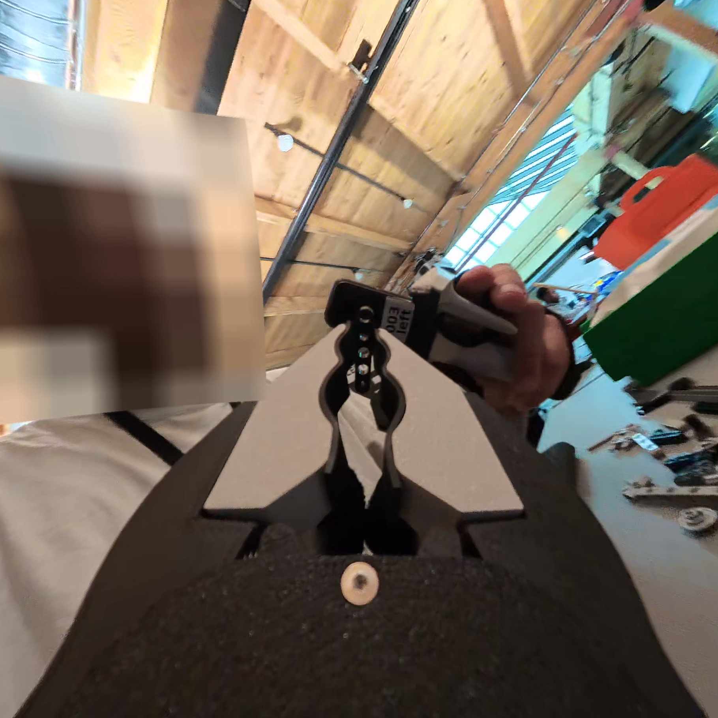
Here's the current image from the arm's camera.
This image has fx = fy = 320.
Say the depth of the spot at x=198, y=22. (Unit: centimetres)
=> 147
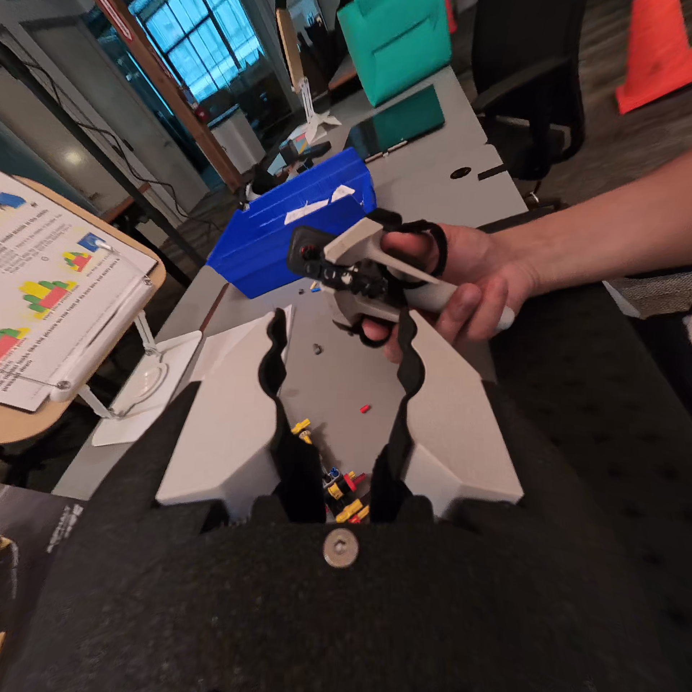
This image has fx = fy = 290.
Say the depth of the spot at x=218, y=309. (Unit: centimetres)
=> 61
